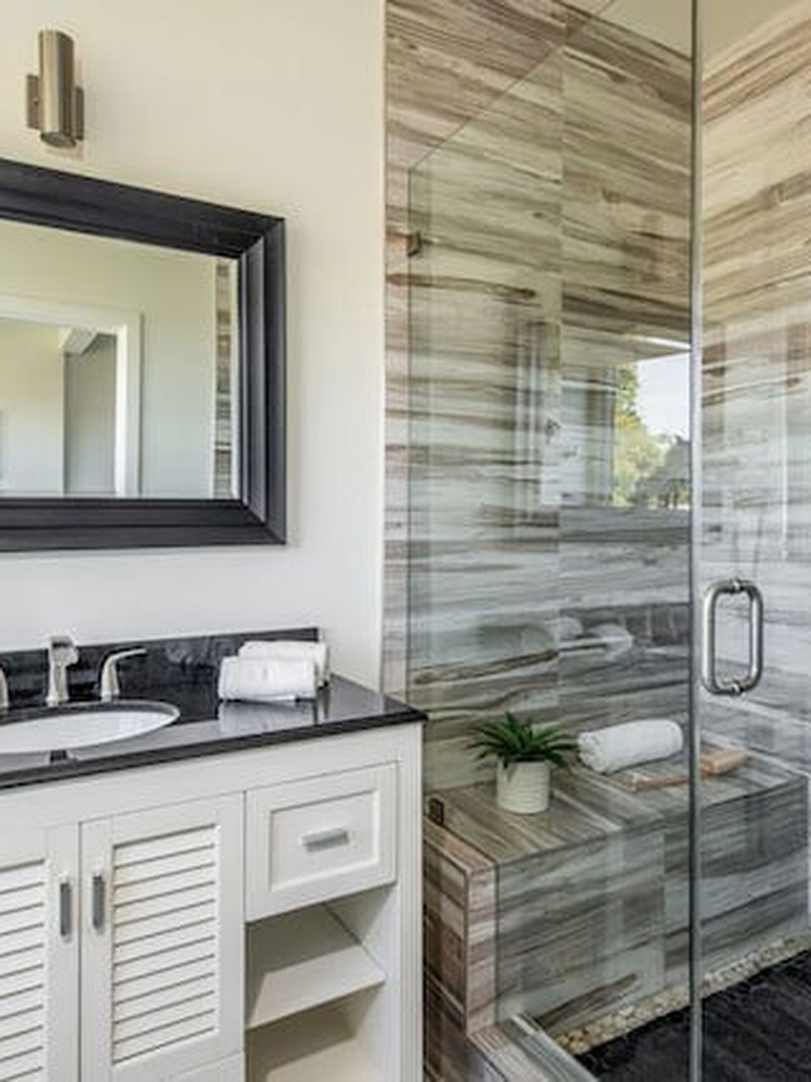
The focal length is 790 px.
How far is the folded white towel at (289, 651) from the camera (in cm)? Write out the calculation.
Edge pixels: (243, 643), (329, 674)
Actual span ~ 18.4 cm
Span in the image = sqrt((329 - 243)**2 + (674 - 643)**2) = 91 px
Distance from the camera = focal length * actual span / span in the image = 790 * 18.4 / 91 = 159.7 cm
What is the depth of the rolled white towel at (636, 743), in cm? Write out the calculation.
Edge pixels: (578, 757), (682, 731)
Actual span ~ 25.4 cm
Span in the image = sqrt((682 - 578)**2 + (757 - 731)**2) = 107 px
Distance from the camera = focal length * actual span / span in the image = 790 * 25.4 / 107 = 187.5 cm
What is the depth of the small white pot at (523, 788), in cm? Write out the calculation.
Edge pixels: (495, 788), (550, 788)
Actual span ~ 13.4 cm
Span in the image = 550 - 495 = 55 px
Distance from the camera = focal length * actual span / span in the image = 790 * 13.4 / 55 = 192.5 cm
